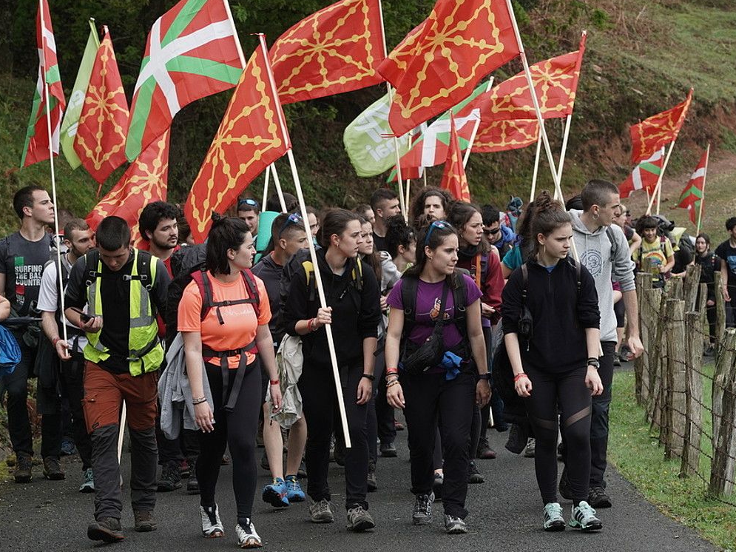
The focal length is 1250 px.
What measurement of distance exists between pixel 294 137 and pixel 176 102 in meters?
17.1

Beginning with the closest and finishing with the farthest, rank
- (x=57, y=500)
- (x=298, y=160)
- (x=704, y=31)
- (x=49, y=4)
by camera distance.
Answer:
1. (x=57, y=500)
2. (x=49, y=4)
3. (x=298, y=160)
4. (x=704, y=31)

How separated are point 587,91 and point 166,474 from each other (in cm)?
2842

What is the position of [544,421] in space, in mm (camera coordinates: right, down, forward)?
(1079, 891, 7605)

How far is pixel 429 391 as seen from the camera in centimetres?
773

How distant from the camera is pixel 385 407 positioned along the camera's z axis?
10.4 meters

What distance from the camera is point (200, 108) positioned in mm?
22097

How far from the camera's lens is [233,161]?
8.86 meters

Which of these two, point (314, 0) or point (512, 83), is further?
point (314, 0)

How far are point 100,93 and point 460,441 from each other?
5441mm

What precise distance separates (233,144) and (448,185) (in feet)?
14.7

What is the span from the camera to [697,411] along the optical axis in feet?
31.9

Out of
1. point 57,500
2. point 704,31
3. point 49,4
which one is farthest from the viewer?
point 704,31

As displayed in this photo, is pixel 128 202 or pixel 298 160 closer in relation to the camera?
pixel 128 202

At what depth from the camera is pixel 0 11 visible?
2148cm

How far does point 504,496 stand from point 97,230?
3.36 metres

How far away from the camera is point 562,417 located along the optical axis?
7624mm

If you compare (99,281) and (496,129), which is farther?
(496,129)

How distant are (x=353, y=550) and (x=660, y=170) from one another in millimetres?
14906

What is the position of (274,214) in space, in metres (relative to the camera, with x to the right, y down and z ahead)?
(-0.85, -0.56, 11.33)

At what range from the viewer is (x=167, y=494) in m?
9.18

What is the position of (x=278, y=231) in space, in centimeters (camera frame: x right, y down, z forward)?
(-64, -32, 901)

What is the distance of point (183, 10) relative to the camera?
9.87m
